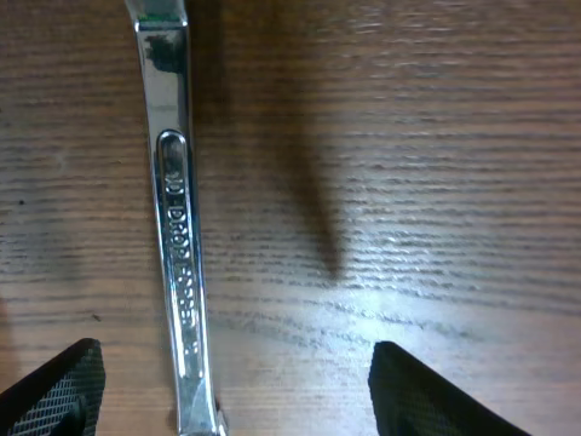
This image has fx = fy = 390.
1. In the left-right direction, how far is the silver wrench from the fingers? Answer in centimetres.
1.5 cm to the left
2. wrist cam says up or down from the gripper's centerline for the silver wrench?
up
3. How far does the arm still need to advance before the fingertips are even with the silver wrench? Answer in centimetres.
1.6 cm
